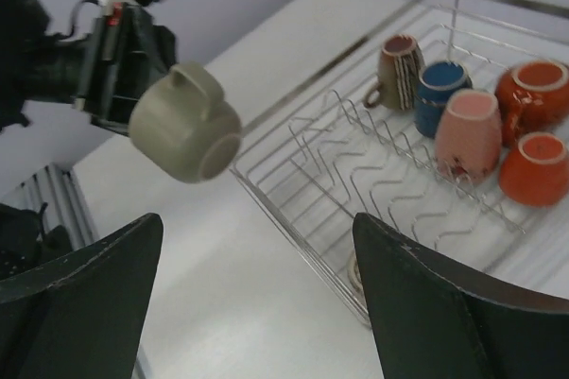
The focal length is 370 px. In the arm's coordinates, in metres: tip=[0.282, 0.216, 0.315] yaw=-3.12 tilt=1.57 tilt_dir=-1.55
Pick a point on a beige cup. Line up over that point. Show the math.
Beige cup: at (183, 126)
Spot straight below the gripper: (357, 375)
Gap right in the picture ≈ -0.052 m
Gap up in the picture ≈ 0.085 m
Picture right, in the arm's axes = (cos(yaw), sin(yaw)) = (cos(-3.12), sin(-3.12)) = (-1.000, -0.022)
Picture up, in the arm's axes = (-sin(yaw), cos(yaw)) = (0.022, -1.000)
Move = gap right * picture right + gap up * picture up = -0.052 * (-1.000, -0.022) + 0.085 * (0.022, -1.000) = (0.054, -0.084) m
Goal = tip + move = (0.282, 0.216) + (0.054, -0.084) = (0.336, 0.132) m
Length of the move = sqrt(0.054^2 + (-0.084)^2) = 0.100 m
Lined up already (within 0.02 m)? 0.100 >= 0.02, so no
